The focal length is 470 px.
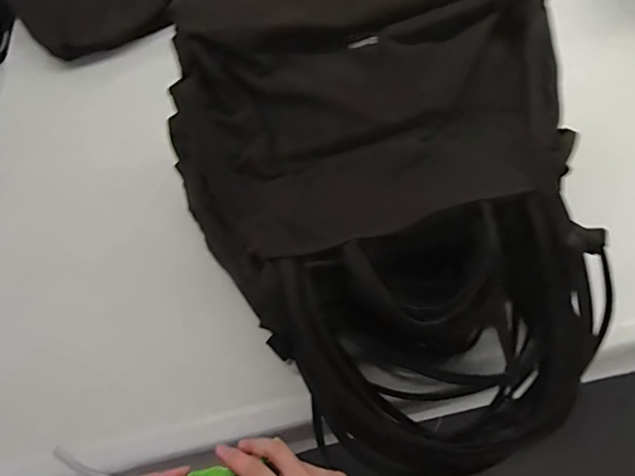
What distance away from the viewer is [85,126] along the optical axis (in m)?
1.041

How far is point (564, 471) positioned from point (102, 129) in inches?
53.42

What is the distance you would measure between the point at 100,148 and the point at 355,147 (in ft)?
2.555

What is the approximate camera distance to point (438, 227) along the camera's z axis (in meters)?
0.485

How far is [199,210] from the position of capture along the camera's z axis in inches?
24.35

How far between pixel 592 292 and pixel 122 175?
39.80 inches

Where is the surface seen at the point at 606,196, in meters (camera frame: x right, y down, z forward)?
(0.448, -0.064, 0.724)

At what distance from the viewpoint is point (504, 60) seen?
0.512m

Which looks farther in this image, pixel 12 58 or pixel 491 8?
pixel 12 58

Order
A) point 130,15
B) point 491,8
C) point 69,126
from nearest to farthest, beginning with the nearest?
point 491,8 < point 130,15 < point 69,126

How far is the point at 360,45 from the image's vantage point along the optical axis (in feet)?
1.651

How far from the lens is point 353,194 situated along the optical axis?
50.1 centimetres

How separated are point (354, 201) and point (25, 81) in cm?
82.2

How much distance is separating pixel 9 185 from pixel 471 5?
0.993m

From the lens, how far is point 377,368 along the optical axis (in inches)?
23.11

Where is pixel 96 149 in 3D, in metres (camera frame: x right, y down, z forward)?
(-0.504, -0.203, 1.078)

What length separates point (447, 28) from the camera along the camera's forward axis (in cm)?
50.6

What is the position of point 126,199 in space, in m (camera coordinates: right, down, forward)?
(-0.464, -0.093, 1.150)

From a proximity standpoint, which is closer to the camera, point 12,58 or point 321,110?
point 321,110

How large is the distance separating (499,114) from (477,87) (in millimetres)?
39

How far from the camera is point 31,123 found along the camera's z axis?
995mm

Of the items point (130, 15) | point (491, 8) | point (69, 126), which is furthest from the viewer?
point (69, 126)
